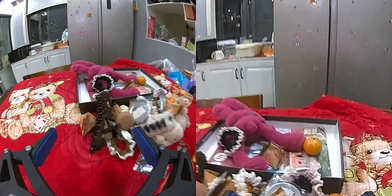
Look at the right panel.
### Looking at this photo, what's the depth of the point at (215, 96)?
1.99 m

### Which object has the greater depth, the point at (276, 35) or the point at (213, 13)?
The point at (213, 13)

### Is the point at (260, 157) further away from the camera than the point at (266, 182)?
Yes

